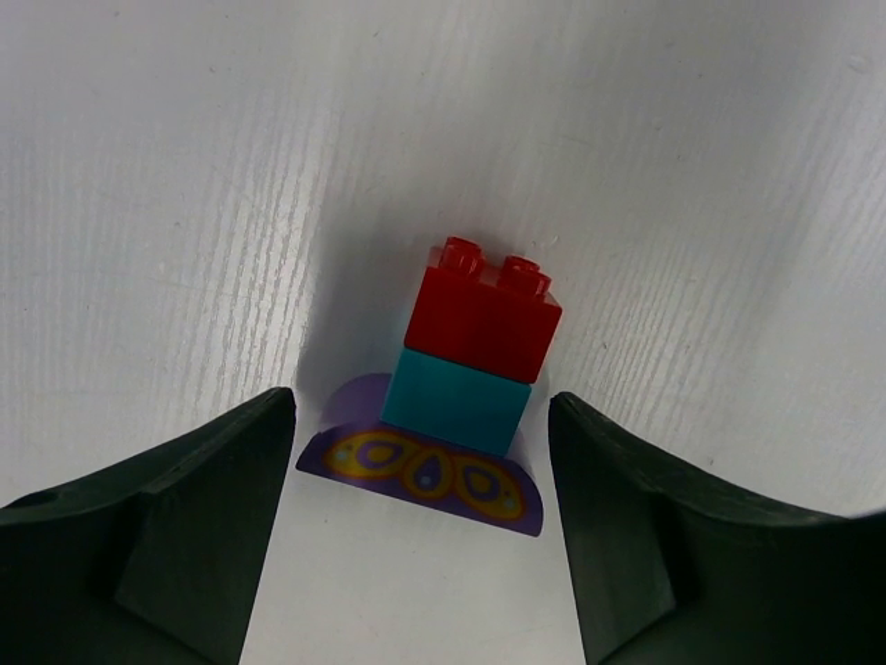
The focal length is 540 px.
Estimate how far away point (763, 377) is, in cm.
15.4
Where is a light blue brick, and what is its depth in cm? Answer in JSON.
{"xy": [460, 405], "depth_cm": 12.4}
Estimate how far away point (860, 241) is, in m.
0.142
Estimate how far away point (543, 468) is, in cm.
16.4
